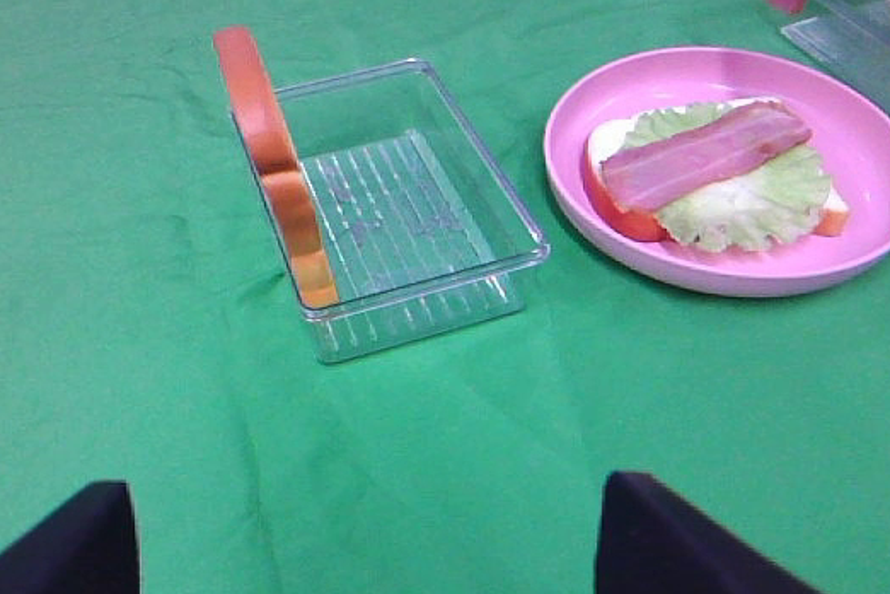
### How far off is the lettuce from the hand's fingertips (cm)? Leave out the unit.
42.3

